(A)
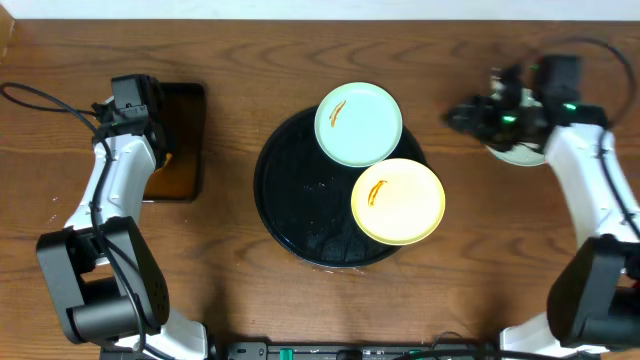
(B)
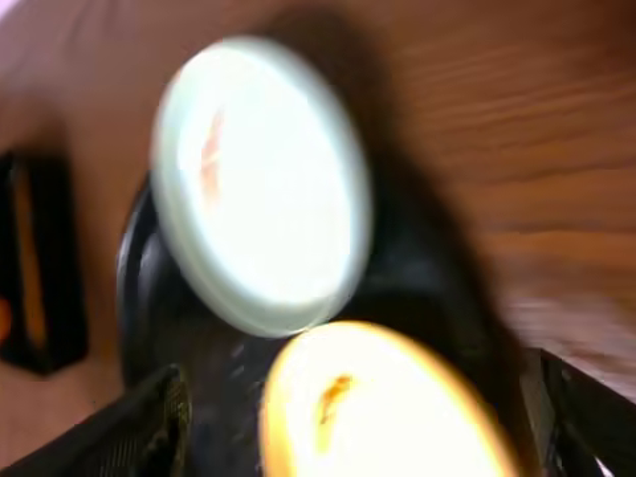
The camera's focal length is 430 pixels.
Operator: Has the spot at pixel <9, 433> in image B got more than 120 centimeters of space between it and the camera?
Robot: no
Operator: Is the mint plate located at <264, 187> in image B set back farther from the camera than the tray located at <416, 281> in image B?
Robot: yes
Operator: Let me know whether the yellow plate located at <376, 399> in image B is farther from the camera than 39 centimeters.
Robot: no
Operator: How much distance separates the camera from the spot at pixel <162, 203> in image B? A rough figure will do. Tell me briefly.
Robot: The camera is 33 centimeters from the spot at pixel <162, 203> in image B.
